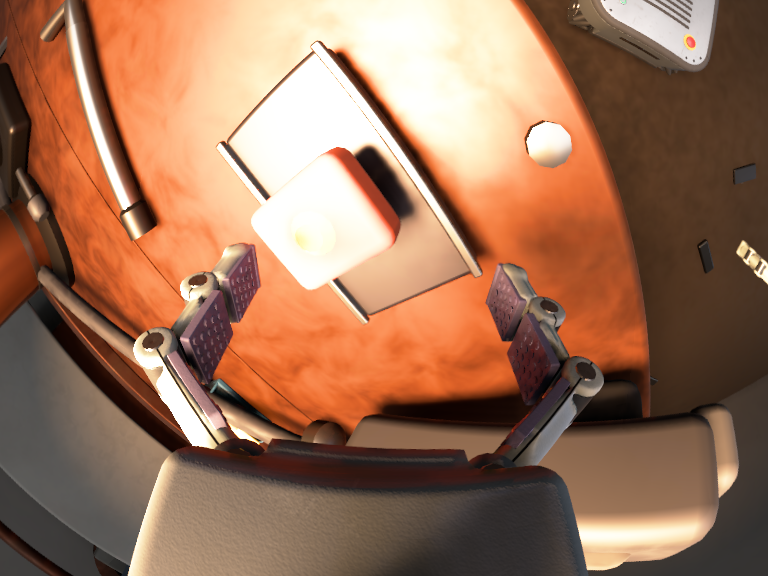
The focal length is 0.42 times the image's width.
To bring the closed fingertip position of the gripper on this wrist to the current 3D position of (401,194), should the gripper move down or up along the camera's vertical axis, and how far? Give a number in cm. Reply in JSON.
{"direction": "up", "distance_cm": 5.1}

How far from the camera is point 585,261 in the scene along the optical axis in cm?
21.0

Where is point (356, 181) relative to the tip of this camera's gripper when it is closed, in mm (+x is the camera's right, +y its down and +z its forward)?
(-9, -45, 9)

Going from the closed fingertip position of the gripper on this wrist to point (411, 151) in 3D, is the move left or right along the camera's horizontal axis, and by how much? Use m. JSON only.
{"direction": "right", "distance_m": 0.022}

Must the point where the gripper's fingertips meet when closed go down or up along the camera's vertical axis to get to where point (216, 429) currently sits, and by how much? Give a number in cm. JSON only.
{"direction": "down", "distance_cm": 4.2}

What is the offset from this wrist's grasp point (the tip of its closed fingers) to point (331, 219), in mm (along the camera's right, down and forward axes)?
(-22, -27, 16)

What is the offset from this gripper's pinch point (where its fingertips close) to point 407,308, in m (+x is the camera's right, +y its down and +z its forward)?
(0.024, 0.024, 0.137)

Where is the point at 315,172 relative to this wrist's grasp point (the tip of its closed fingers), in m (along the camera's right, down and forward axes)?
(-0.029, -0.048, 0.003)

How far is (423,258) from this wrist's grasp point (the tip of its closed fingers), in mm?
83

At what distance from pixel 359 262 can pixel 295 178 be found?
0.182ft

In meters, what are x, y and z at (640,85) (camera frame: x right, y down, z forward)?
(0.858, -0.677, 0.672)

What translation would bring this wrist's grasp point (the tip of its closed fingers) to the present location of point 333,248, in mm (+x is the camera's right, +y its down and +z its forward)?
(-23, -14, 26)

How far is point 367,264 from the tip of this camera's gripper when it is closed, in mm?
91

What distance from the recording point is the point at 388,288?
238mm

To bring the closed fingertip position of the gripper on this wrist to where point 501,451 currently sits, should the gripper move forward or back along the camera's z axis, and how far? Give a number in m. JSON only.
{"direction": "back", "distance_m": 0.069}

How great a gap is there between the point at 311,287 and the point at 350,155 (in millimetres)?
79

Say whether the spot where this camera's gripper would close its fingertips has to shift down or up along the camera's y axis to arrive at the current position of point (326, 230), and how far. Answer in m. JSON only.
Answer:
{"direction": "up", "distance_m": 0.022}

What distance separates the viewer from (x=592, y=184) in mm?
177

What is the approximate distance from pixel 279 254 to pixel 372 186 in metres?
0.066

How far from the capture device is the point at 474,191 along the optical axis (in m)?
0.204
